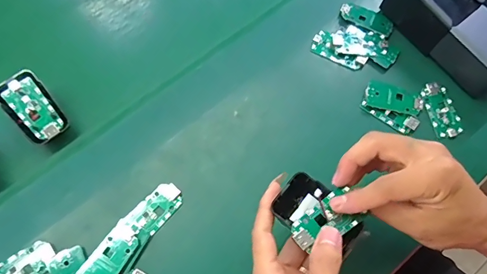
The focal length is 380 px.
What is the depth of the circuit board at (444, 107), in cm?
42.2
